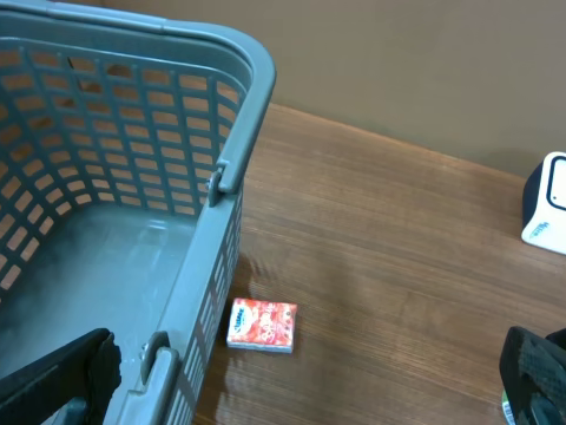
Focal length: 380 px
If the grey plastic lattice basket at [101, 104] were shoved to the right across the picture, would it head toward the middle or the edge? The middle.
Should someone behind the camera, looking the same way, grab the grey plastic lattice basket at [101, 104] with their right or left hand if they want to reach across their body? Right.
